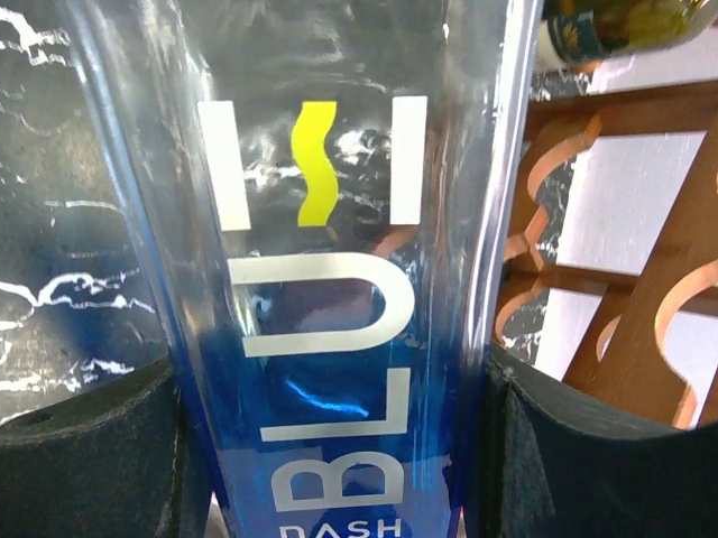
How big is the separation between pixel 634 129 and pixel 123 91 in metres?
0.35

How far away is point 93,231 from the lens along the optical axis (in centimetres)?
27.8

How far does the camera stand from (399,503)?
10.9 cm

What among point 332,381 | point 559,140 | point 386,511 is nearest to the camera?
point 332,381

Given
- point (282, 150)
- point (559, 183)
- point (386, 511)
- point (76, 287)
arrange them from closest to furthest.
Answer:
point (282, 150) → point (386, 511) → point (76, 287) → point (559, 183)

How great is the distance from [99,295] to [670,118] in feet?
1.21

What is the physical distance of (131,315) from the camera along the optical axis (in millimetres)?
298

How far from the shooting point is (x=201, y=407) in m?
0.09

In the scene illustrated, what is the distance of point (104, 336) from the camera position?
29.0 centimetres

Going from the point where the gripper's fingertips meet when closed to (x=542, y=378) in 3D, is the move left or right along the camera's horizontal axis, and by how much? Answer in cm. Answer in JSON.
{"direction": "right", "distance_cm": 4.1}

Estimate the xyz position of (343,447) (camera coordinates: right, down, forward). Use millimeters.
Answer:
(-3, 36, 97)

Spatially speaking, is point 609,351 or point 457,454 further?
point 609,351

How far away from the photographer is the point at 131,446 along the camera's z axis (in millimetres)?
74

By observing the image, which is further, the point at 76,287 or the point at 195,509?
the point at 76,287

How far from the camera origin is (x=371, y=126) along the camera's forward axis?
6.8cm

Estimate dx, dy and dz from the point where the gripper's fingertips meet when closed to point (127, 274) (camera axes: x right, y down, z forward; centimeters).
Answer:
(-13.4, -1.6, 14.5)

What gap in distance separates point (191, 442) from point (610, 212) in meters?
0.65

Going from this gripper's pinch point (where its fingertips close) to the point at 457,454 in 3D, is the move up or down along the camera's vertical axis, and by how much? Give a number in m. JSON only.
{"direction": "down", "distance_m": 0.021}

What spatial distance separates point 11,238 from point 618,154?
2.156 ft

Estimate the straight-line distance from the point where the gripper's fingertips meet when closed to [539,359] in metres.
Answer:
0.56

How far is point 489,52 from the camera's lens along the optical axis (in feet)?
0.21

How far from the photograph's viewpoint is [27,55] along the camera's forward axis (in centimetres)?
24.9

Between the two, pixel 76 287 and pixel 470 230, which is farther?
pixel 76 287

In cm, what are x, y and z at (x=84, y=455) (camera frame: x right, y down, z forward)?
(-3.5, 2.4, 6.2)

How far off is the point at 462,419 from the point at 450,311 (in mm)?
29

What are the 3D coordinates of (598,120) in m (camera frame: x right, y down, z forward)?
(0.168, -0.104, 0.336)

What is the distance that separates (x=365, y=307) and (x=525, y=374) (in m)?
0.04
